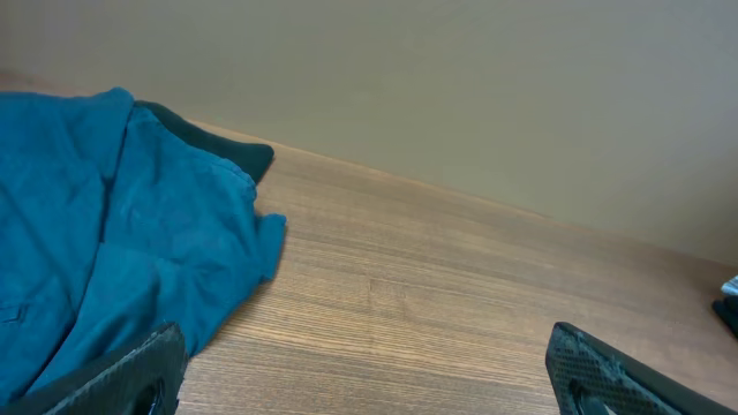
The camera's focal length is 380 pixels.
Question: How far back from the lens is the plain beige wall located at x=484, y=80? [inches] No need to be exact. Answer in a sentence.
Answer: Looking through the camera, the plain beige wall located at x=484, y=80 is about 22 in away.

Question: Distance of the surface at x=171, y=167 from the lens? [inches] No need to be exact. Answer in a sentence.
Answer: Measured from the camera, the surface at x=171, y=167 is 16 in away.

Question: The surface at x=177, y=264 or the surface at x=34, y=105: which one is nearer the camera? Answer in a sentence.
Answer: Of the surface at x=177, y=264 and the surface at x=34, y=105, the lower depth value goes to the surface at x=177, y=264.

